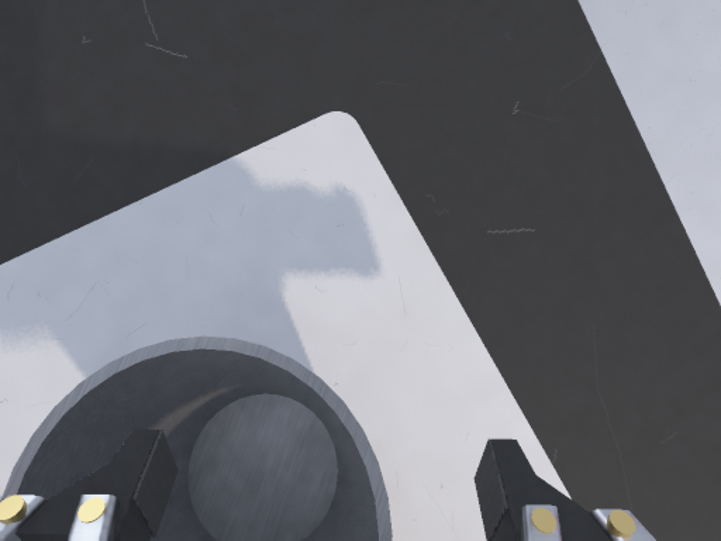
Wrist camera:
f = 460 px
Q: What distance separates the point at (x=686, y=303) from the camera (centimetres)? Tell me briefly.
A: The distance between the lens and the point at (x=686, y=303) is 18.7 centimetres.
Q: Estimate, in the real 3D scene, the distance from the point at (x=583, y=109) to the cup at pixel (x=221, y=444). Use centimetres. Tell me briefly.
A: Straight-line distance, the point at (x=583, y=109) to the cup at pixel (x=221, y=444): 21.0 centimetres.
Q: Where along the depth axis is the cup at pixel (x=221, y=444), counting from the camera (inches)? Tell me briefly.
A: The cup at pixel (x=221, y=444) appears at a camera distance of 6.8 inches.
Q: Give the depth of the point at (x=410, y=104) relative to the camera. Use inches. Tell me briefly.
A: In this image, the depth of the point at (x=410, y=104) is roughly 8.2 inches.
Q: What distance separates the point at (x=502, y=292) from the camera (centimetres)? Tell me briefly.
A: The point at (x=502, y=292) lies at roughly 18.9 centimetres from the camera.
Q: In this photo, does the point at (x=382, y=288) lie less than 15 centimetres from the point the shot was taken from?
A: No
